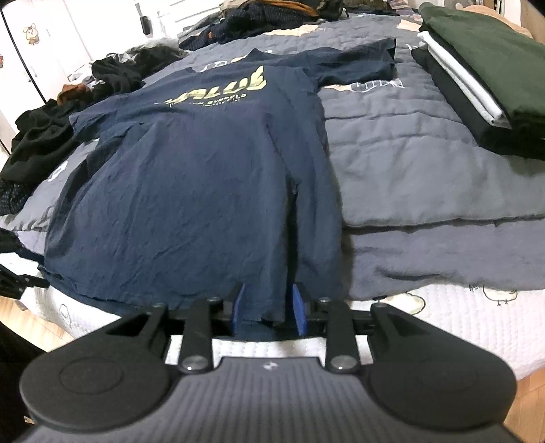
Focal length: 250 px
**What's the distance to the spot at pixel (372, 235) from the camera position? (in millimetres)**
215 millimetres.

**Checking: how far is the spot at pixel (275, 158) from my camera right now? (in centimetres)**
25.9 centimetres.

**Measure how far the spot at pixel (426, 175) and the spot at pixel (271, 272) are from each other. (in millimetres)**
182 millimetres.

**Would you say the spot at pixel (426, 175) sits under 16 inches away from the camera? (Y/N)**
Y.

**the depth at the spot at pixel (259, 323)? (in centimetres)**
19.7 centimetres.

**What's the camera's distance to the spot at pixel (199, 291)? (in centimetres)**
22.5 centimetres.

